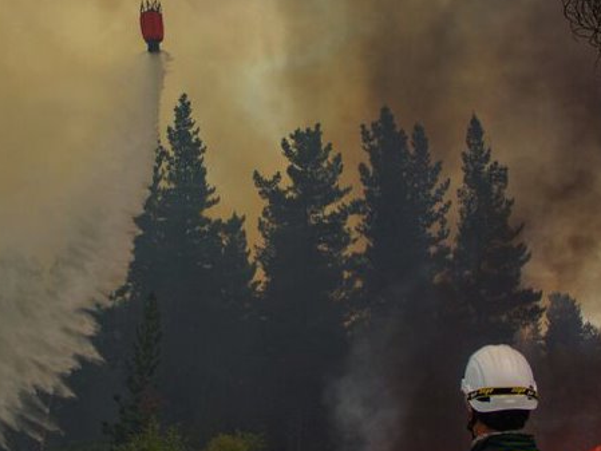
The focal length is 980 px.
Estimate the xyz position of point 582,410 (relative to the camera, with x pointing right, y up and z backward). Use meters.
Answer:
(15.09, -9.87, -54.90)

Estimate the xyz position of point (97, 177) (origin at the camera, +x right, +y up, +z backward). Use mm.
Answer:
(-10465, 2465, -49877)

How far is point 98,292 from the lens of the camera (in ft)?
162

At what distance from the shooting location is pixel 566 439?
177 feet

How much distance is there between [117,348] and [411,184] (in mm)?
25120

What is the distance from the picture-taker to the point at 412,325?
213 ft

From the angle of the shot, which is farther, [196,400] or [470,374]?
[196,400]

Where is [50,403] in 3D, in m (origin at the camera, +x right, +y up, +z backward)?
(-17.29, -12.31, -67.48)

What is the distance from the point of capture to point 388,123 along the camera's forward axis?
7366 cm

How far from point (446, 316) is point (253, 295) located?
16.8m

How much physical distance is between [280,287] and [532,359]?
17872 millimetres

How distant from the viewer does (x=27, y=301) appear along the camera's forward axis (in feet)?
159

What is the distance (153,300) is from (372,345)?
75.2 ft

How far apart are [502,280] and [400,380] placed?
921 cm

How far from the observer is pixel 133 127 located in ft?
161

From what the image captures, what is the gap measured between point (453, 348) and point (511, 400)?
58693 millimetres

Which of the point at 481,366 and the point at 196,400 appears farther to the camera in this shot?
the point at 196,400

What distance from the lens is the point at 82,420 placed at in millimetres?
70409

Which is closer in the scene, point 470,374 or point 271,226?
point 470,374

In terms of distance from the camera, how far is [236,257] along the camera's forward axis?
76.8 metres

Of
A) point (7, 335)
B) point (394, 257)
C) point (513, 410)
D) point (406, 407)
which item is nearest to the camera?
point (513, 410)

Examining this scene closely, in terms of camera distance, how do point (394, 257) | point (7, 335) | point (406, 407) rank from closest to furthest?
point (7, 335), point (406, 407), point (394, 257)

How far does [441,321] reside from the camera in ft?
210
